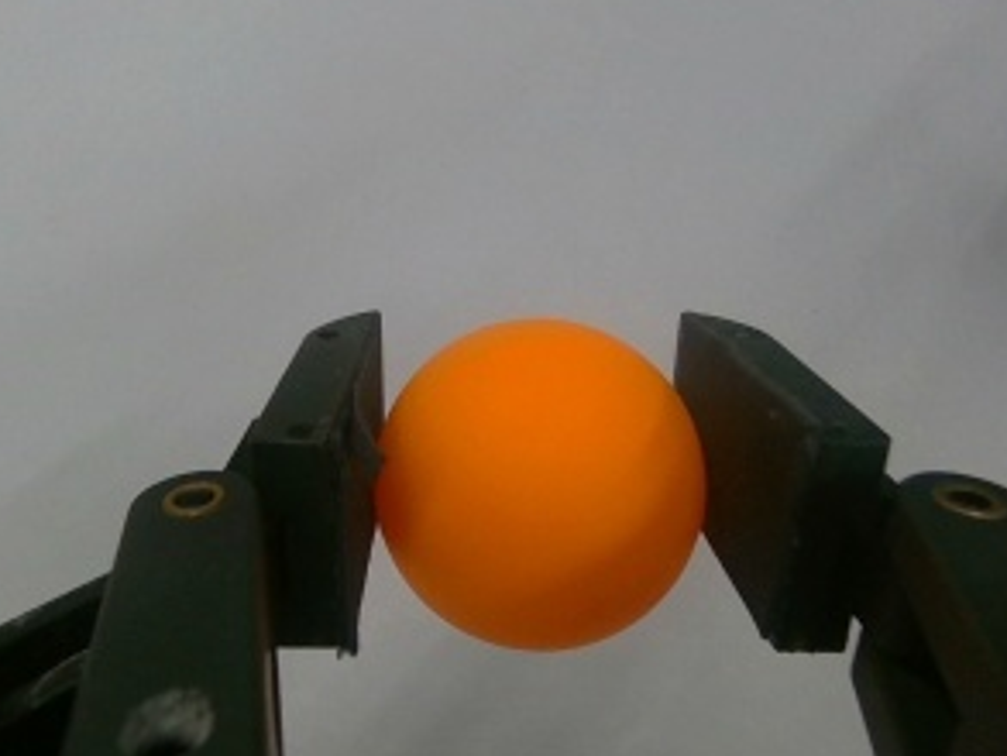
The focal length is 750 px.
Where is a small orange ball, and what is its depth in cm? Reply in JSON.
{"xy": [537, 479], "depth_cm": 8.6}
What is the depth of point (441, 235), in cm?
21.9
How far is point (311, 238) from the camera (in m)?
0.214
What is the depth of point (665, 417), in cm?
9.3
